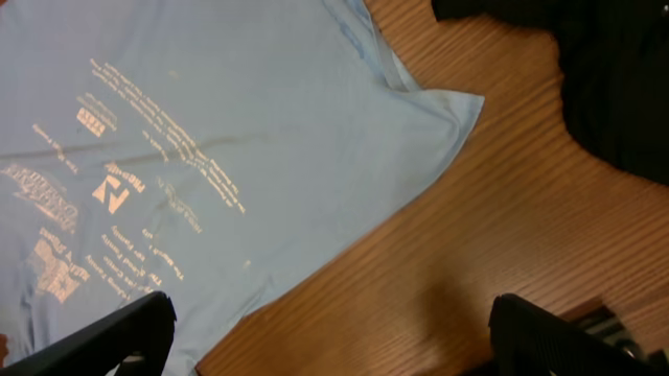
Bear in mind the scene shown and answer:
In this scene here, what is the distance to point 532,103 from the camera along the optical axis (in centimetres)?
30.4

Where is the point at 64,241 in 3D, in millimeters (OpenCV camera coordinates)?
(-357, 74, 449)

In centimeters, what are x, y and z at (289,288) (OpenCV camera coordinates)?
(-4.8, 11.6, 38.4)

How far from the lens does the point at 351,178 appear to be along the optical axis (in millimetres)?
351

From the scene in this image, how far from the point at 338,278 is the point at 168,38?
327 millimetres

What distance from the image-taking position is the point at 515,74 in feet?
0.997

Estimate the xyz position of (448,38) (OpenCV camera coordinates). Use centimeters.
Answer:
(10.9, -13.7, 31.2)

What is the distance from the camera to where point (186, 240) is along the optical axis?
406 millimetres

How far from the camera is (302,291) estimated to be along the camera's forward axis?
1.249 ft

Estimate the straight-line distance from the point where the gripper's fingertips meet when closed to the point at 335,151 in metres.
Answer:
0.266

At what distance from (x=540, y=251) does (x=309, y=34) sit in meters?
0.308

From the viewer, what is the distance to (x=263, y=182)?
1.226ft

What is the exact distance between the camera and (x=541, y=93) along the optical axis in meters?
0.301

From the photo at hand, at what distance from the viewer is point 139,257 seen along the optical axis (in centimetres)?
42.5

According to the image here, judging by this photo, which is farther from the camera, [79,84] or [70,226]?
[70,226]

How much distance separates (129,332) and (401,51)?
317mm

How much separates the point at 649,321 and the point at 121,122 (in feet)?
1.920

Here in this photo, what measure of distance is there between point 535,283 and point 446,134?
16.8 cm

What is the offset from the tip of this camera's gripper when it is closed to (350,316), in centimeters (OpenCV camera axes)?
(2.1, 10.9, 27.7)

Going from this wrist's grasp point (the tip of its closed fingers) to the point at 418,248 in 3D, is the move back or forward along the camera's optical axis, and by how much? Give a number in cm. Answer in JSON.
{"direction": "forward", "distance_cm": 25.1}

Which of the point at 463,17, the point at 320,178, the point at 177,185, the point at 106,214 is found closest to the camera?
the point at 463,17

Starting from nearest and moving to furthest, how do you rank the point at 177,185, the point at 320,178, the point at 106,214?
the point at 320,178 < the point at 177,185 < the point at 106,214

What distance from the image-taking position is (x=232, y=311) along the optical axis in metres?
0.405

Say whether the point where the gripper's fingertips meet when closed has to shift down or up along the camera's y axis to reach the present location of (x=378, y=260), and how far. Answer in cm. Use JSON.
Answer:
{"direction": "down", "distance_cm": 4.3}

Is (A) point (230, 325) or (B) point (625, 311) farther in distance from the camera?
(A) point (230, 325)

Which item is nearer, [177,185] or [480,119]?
[480,119]

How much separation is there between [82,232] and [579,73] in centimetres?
57.7
